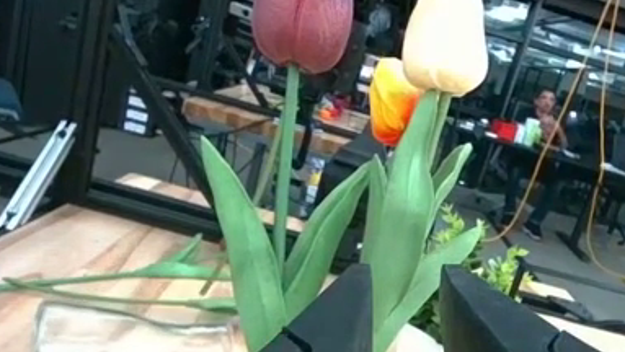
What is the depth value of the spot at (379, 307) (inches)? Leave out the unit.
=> 7.2
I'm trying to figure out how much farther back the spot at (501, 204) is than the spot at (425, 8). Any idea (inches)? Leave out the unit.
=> 163.2
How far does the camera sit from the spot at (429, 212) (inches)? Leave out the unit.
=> 7.4
